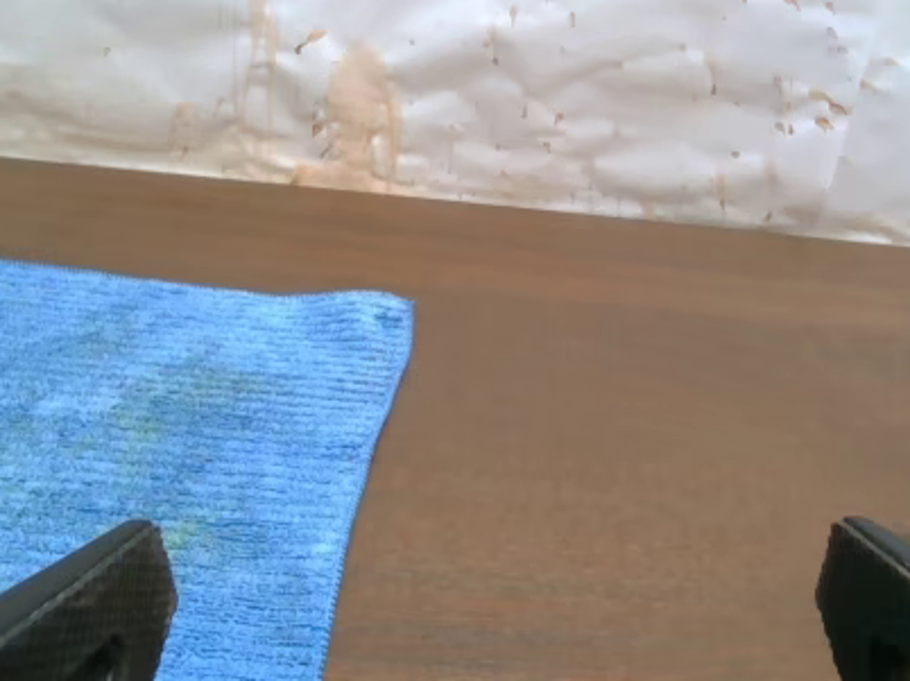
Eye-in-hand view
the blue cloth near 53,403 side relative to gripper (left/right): left
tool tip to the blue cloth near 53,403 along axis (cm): 21.2
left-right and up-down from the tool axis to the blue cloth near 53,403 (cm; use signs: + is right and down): -22.4, 13.4
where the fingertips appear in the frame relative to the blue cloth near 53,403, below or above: below
